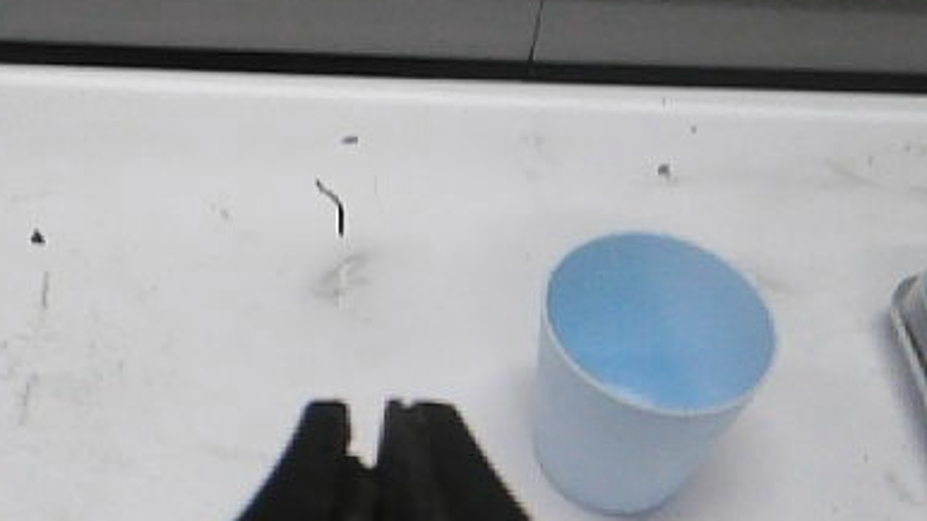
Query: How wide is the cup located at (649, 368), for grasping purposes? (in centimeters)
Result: 7 centimetres.
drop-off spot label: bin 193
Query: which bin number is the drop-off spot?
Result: bin 193
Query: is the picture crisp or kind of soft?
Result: a bit soft and grainy
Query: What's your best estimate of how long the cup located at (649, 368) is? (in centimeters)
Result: 10 centimetres.
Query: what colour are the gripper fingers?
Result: the gripper fingers are black.
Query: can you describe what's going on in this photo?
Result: a black two-fingered gripper reaches in from the bottom over a white, scuffed surface. a light blue cup stands to the right of it, and part of a greyish object pokes in at the right edge. a dark grey strip runs along the top.
